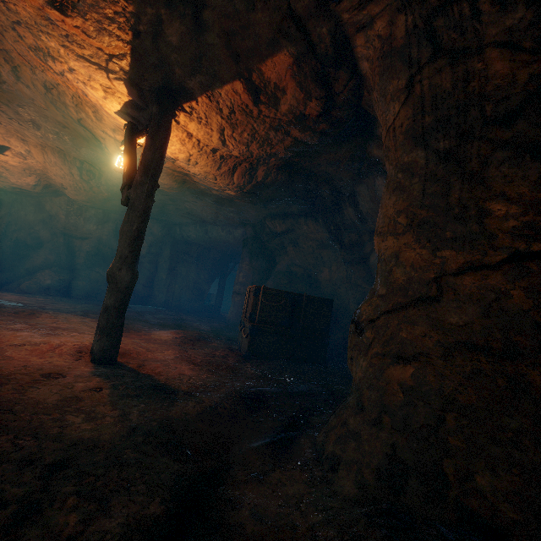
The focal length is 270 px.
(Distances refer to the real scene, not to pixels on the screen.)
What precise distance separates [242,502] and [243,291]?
11.8m

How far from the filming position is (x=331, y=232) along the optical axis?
32.6ft

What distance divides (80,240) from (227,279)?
1341 centimetres

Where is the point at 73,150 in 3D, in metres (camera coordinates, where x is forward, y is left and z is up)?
(8.62, 6.29, 3.84)

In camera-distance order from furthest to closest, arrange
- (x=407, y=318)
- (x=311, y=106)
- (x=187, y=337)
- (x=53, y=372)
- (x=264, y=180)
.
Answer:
1. (x=264, y=180)
2. (x=187, y=337)
3. (x=311, y=106)
4. (x=53, y=372)
5. (x=407, y=318)

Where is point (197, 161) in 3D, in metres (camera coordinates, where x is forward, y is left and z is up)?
(6.87, 1.86, 2.78)

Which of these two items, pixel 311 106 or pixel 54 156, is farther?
pixel 54 156

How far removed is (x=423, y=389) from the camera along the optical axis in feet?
6.59

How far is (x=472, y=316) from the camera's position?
2.17 meters

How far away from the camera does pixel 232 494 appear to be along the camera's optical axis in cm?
181

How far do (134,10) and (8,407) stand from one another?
16.2 feet

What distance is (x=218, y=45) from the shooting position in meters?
3.96

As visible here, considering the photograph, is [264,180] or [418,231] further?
[264,180]

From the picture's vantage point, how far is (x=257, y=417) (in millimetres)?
3129

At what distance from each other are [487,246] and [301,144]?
4508 millimetres

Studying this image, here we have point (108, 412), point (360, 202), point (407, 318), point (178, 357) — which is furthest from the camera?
point (360, 202)

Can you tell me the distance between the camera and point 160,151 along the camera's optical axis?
465 cm

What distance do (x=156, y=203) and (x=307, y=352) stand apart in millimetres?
10062

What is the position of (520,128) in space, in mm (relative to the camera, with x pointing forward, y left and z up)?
(2342, -2163, 1233)

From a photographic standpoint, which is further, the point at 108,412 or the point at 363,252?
the point at 363,252

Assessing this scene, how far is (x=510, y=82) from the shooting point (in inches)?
94.4

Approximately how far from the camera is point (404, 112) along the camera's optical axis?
2.96 meters

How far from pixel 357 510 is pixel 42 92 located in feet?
30.6
